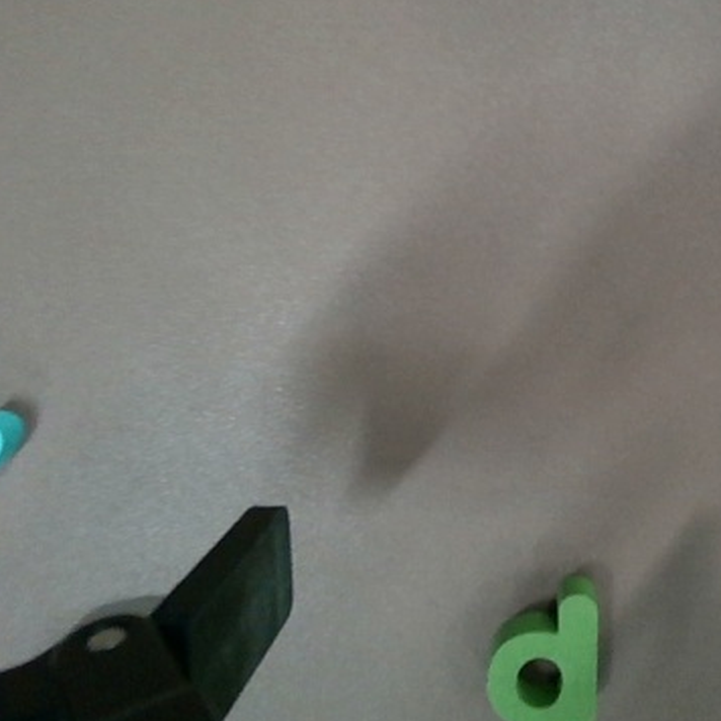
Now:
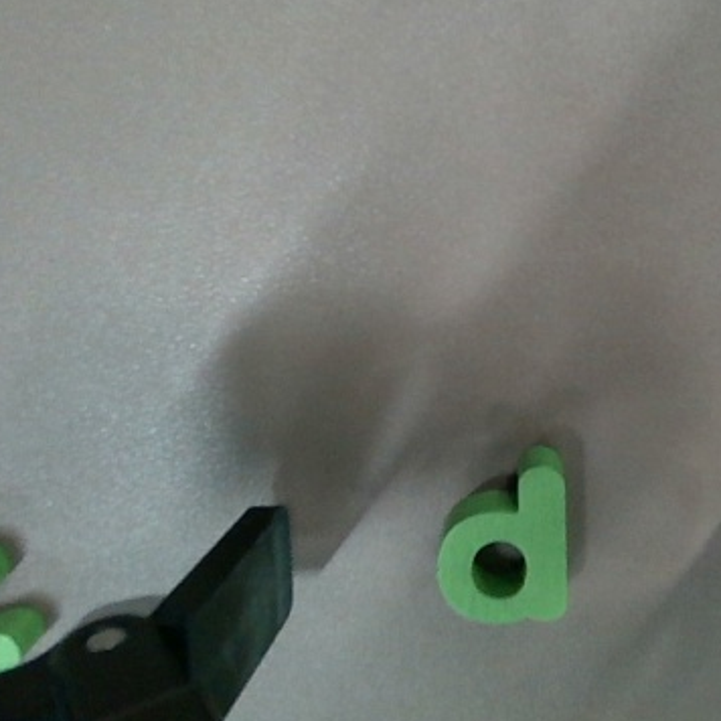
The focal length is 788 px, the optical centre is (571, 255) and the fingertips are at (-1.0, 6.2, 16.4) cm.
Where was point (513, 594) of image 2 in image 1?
[550, 704]
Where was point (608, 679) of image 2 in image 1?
out of view
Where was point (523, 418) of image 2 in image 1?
[564, 548]
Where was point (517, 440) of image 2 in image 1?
[559, 569]
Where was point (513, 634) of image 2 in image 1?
out of view
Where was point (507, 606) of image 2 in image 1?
[544, 714]
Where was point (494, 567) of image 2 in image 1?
[535, 680]
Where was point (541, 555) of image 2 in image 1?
[575, 672]
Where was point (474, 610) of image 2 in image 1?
[516, 717]
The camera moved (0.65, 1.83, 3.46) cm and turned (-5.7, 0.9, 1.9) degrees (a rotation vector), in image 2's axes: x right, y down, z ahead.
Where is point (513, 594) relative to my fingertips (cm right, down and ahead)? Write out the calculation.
Same point in image 1: (550, 704)
Lens distortion: small
Corrected for the turn = (550, 704) rotated by (5.7, -0.9, -1.9) degrees = (552, 606)
Disparity in x = 552 - 513 = 39 px
Pixels from centre = 552 - 571 = -19 px
Depth = (focal length * move right - pixels from centre * move ahead) / disparity = (788 * 0.65 - (-19) * 3.46) / 39 = (512.2 - (-65.74)) / 39 = 577.94 / 39 = 14.8 cm
Right of the camera = (x - centre x) * depth / focal length = (513 - 571) * 14.8 / 788 = -1.1 cm
Down from the camera = (y - centre y) * depth / focal length = (594 - 255) * 14.8 / 788 = 6.4 cm
Offset = (right, down, depth) - fingertips = (-1.1, 6.4, 14.8) - (-1.0, 6.2, 16.4) = (-0.1, 0.2, -1.6) cm
Would the fingertips close on that exact spot? yes
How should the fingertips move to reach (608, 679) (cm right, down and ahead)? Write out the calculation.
Same point in image 1: out of view, so can't triangulate
Depth by eye ~ 16.0 cm
Right of the camera = (x - centre x) * depth / focal length = (608 - 571) * 16.0 / 788 = 0.8 cm
Down from the camera = (y - centre y) * depth / focal length = (679 - 255) * 16.0 / 788 = 8.6 cm
Offset = (right, down, depth) - fingertips = (0.8, 8.6, 16.0) - (-1.0, 6.2, 16.4) = (1.8, 2.4, -0.4) cm
Would the fingertips close on that exact spot? no
